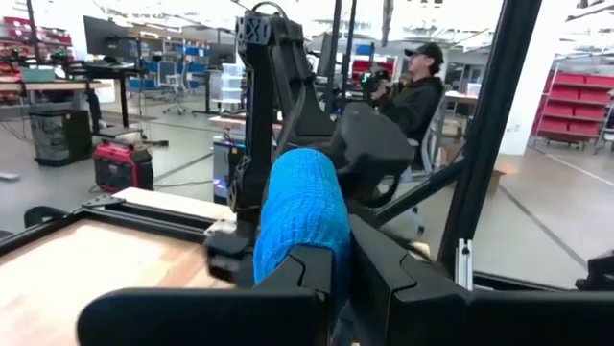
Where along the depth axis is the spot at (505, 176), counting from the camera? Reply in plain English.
The range from the camera to the spot at (505, 176) is 3.991 metres.

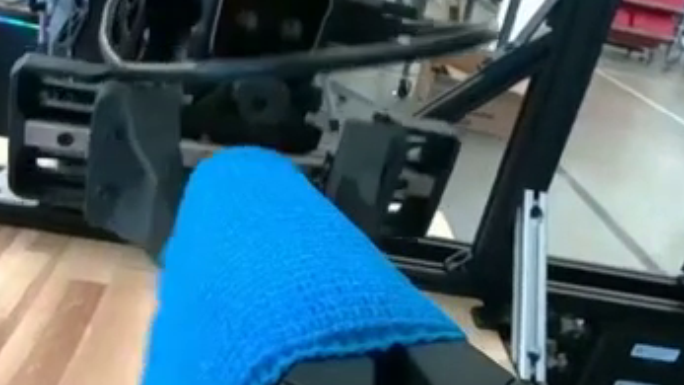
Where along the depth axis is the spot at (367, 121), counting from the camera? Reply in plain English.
The range from the camera to the spot at (367, 121) is 0.266 metres.

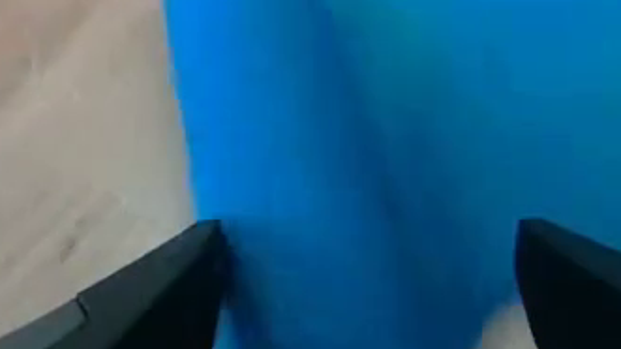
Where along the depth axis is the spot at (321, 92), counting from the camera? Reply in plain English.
The range from the camera to the spot at (321, 92) is 0.130 metres.

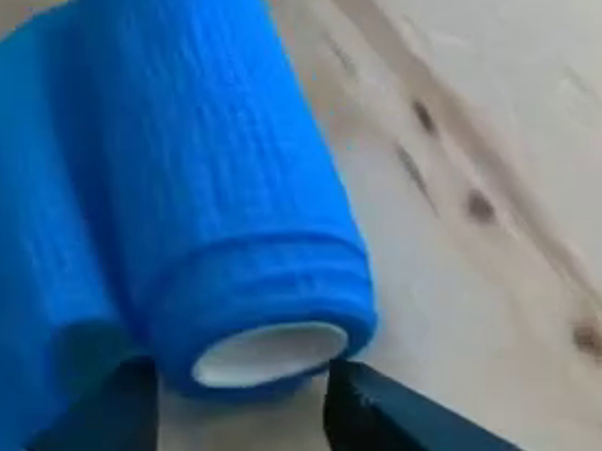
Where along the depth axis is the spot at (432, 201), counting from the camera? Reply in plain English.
The range from the camera to the spot at (432, 201) is 0.124 metres.

